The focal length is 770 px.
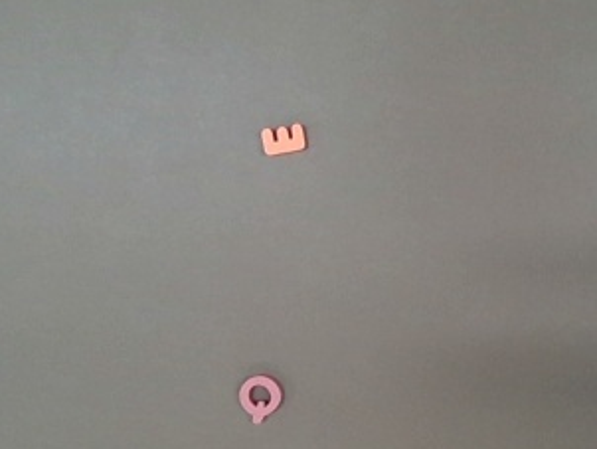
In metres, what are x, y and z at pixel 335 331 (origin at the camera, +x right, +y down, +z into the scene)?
(0.030, 0.085, 0.609)

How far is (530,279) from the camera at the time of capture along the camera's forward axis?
0.59 m

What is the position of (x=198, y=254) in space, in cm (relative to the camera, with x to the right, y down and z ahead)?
(-7.7, 2.4, 61.8)

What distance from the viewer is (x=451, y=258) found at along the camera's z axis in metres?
0.59

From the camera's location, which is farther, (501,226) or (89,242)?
(89,242)

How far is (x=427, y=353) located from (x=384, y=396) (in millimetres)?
50

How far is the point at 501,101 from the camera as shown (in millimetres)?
582

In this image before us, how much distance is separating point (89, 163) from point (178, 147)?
0.07m

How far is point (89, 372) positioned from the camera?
0.64 m

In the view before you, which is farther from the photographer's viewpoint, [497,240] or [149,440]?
[149,440]

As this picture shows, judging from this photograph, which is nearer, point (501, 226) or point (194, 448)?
point (501, 226)

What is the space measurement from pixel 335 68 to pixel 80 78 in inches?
7.83

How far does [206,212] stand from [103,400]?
17.5cm

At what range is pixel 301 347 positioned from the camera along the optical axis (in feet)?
2.01

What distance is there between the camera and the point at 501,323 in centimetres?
59.2

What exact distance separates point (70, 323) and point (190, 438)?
0.13 m

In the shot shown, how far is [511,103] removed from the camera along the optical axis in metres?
0.58

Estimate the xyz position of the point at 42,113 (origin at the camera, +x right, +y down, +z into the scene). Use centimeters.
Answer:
(-19.8, -8.6, 62.6)

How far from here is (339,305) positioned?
0.61 m

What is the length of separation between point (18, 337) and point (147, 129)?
0.20m

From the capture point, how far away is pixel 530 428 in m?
0.59
